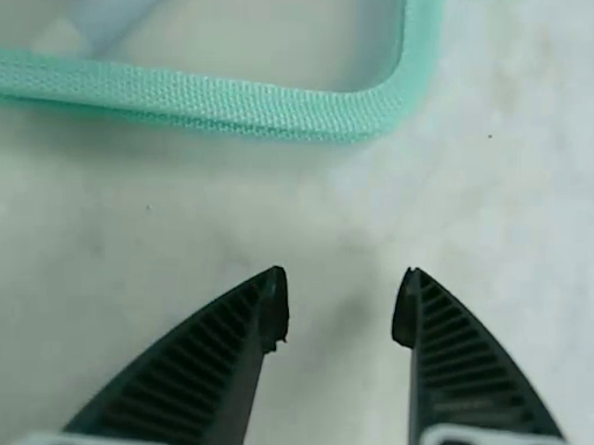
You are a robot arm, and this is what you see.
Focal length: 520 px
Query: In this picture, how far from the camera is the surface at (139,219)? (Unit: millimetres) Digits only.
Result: 171
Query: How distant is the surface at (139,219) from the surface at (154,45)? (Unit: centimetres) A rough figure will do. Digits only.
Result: 6
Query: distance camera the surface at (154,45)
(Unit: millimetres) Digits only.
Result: 177
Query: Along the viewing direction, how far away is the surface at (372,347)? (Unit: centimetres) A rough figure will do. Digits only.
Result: 17
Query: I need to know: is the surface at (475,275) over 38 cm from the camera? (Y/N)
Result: N
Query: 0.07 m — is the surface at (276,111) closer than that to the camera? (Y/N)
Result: N
